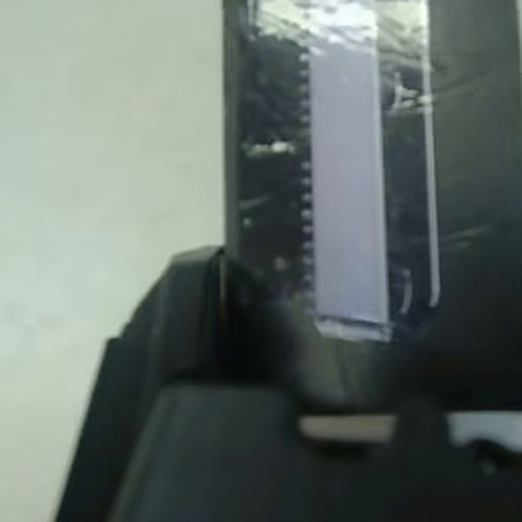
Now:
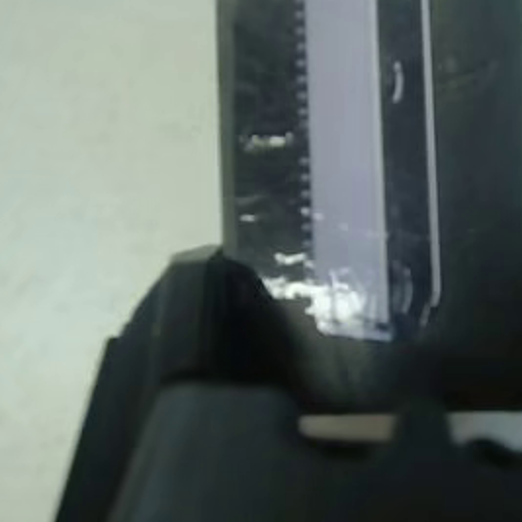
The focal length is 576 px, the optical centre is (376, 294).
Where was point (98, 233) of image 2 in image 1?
[136, 148]
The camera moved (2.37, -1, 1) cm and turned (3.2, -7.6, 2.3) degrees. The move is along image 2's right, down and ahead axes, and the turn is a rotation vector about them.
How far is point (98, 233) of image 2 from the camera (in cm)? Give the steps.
In image 1: (136, 148)
Lens distortion: small
Without the rotation = (136, 148) rotated by (-3.2, 7.6, -2.3) degrees = (219, 195)
Shift in x = 219 − 98 = 121 px
Pixels from centre = 219 − 376 = -157 px
Depth = (focal length × move right − pixels from centre × move ahead) / shift = (576 × 2.37 − (-157) × 1) / 121 = (1365.12 − (-157)) / 121 = 1522.12 / 121 = 12.6 cm
